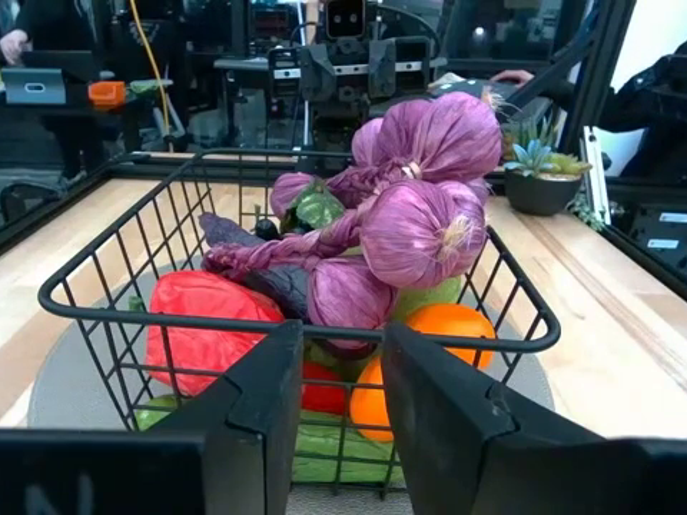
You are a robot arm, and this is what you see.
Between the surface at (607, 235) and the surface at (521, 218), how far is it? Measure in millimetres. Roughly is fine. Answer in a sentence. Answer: The segment joining the surface at (521, 218) and the surface at (607, 235) has a length of 111 mm.
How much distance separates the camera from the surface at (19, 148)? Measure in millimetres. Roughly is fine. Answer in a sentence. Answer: The z-distance from the camera to the surface at (19, 148) is 3165 mm.
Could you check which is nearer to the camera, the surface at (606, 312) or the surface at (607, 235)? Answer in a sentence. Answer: Comparing how far the surface at (606, 312) and the surface at (607, 235) are from the camera, the nearer is the surface at (606, 312).
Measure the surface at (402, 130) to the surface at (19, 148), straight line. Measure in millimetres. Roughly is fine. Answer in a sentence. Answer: The vector from the surface at (402, 130) to the surface at (19, 148) has a length of 3811 mm.
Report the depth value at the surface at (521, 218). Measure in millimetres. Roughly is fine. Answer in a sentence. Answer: From the viewpoint of this photo, the surface at (521, 218) is 695 mm away.
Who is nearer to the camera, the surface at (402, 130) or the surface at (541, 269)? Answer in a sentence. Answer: Of the surface at (402, 130) and the surface at (541, 269), the lower depth value goes to the surface at (402, 130).
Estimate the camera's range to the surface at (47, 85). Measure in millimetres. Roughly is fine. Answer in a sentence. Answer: From the lens, the surface at (47, 85) is about 1985 mm away.
